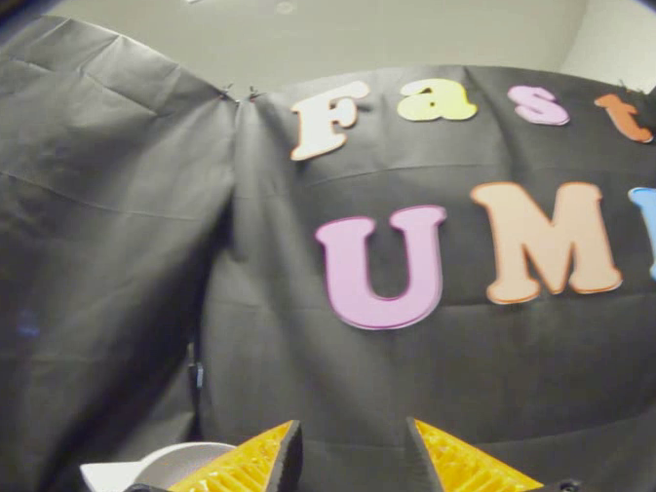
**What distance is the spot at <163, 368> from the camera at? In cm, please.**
64.2 cm

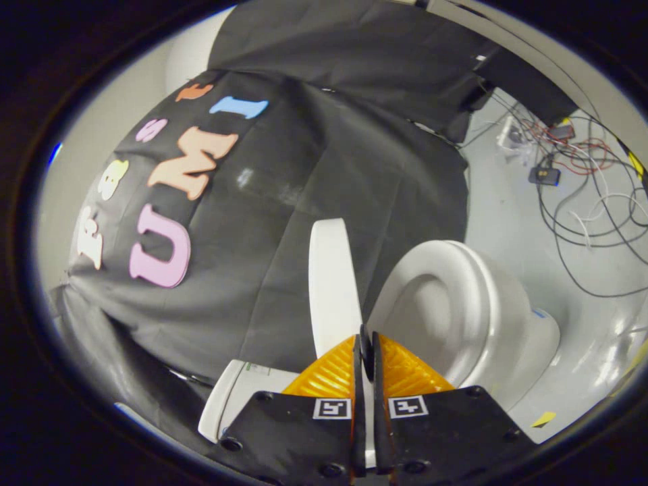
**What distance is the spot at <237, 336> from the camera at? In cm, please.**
61.9 cm

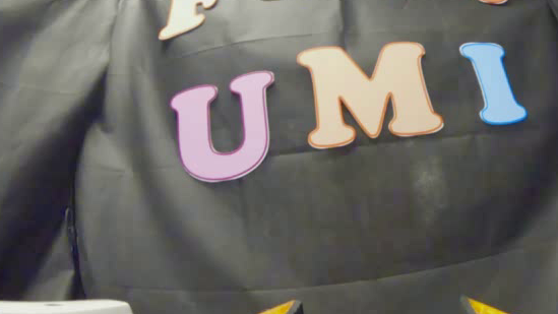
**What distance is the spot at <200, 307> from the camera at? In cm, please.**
71.0 cm

